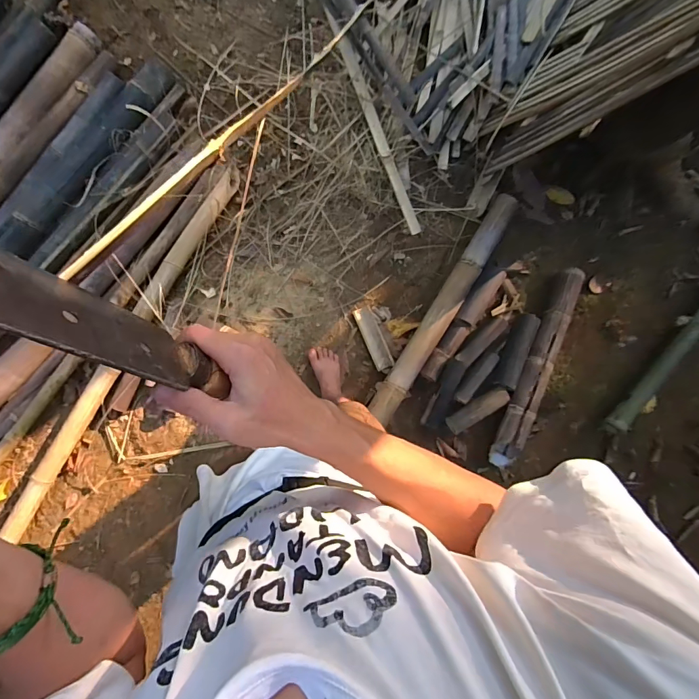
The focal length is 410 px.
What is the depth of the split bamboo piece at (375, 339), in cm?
150.6
